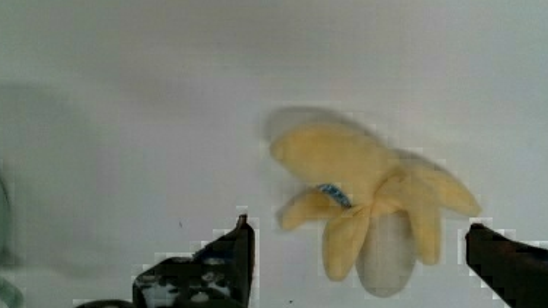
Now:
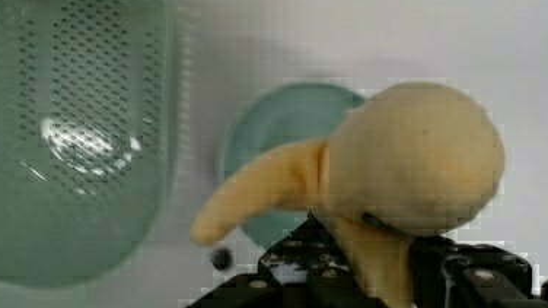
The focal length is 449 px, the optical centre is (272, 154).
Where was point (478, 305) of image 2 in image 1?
on the gripper
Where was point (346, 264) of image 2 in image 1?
on the gripper
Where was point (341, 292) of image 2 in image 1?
on the gripper
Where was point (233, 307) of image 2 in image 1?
on the gripper
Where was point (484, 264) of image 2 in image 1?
on the gripper
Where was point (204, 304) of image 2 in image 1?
on the gripper
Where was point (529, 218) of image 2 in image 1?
out of view
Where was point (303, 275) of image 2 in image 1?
on the gripper
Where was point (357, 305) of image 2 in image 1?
on the gripper
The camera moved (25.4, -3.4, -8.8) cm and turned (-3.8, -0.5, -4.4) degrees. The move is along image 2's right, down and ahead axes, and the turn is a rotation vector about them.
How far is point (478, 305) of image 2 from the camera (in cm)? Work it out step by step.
Match in image 1: it moves with the camera, so can't triangulate
Depth ≈ 10.8 cm
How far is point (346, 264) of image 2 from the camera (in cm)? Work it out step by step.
Match in image 1: it moves with the camera, so can't triangulate
Depth ≈ 12.3 cm
